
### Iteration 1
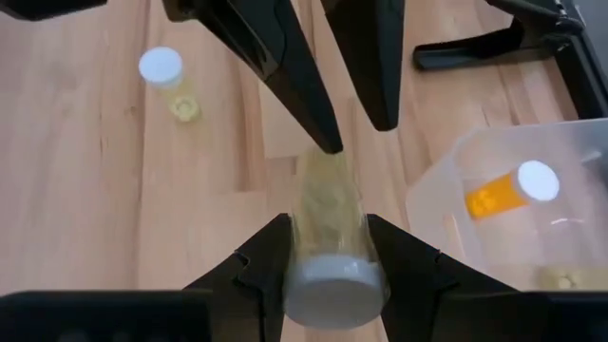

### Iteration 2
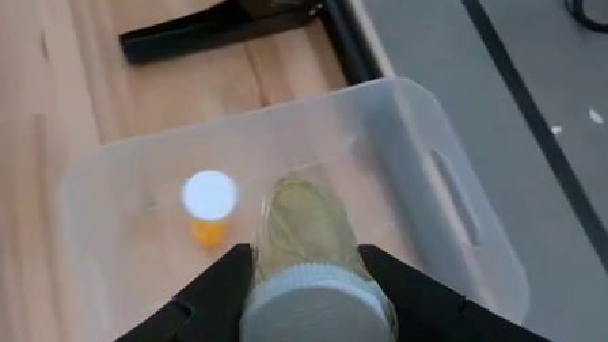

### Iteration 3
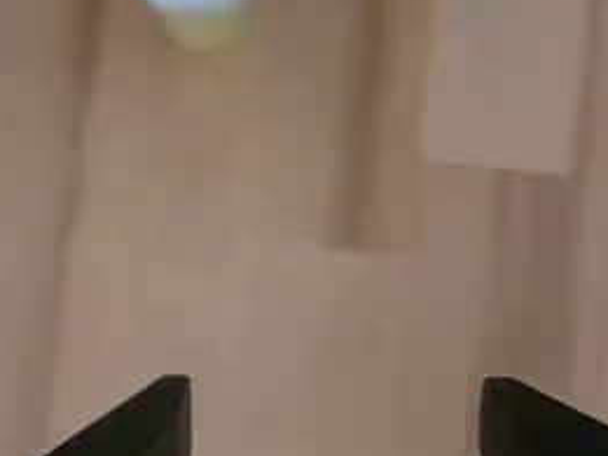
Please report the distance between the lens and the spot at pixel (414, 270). 20.4 cm
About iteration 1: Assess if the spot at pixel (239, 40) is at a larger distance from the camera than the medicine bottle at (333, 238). yes
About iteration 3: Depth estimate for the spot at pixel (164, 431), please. 8.5 cm
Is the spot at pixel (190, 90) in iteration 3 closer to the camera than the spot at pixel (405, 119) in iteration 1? yes
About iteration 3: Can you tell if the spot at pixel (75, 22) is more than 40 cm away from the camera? no
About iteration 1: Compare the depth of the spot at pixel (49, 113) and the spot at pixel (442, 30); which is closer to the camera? the spot at pixel (49, 113)
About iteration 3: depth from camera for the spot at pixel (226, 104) 21.1 cm
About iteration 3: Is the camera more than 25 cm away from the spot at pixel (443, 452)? no
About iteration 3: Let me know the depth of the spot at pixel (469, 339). 20.2 cm
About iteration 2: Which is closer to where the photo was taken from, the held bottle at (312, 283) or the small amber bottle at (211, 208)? the held bottle
